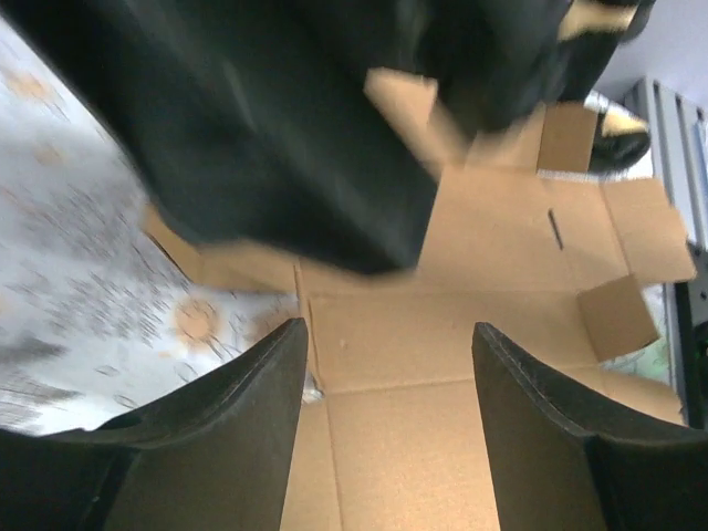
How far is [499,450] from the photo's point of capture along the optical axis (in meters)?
0.11

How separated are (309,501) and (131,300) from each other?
115 millimetres

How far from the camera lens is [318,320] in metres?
0.24

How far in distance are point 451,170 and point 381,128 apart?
25.9cm

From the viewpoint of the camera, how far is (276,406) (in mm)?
111

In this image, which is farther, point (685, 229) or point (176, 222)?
point (685, 229)

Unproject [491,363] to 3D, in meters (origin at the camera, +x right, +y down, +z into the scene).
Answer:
(0.035, 0.025, 0.116)

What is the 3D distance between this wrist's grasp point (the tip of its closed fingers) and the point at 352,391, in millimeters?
87

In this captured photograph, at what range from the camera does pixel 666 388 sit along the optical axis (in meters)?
0.29

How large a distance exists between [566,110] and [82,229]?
0.973 feet

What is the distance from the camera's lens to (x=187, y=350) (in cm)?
21.2

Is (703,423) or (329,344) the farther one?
(703,423)

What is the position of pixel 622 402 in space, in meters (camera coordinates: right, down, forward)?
(0.162, 0.083, 0.270)

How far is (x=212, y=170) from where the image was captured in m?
0.09

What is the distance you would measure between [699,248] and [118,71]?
0.42 metres

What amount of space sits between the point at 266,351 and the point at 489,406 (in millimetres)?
58

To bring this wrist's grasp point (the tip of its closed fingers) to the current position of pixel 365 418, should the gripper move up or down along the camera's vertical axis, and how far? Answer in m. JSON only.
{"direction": "down", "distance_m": 0.051}

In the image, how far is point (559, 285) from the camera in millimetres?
296

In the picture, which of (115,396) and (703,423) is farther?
(703,423)

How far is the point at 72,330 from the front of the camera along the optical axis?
0.665 ft

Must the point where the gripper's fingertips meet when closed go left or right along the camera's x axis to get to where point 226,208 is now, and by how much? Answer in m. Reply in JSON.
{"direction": "left", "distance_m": 0.038}

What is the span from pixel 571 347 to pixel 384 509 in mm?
150

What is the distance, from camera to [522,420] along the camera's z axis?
89 mm

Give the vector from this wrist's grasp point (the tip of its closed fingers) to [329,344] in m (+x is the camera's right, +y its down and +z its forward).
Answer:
(-0.024, 0.018, 0.084)

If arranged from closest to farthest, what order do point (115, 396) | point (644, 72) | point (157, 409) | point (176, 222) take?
point (157, 409) < point (176, 222) < point (115, 396) < point (644, 72)

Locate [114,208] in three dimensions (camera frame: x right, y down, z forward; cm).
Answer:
(-11.0, -2.6, 23.2)

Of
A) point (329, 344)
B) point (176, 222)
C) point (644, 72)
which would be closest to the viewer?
point (176, 222)
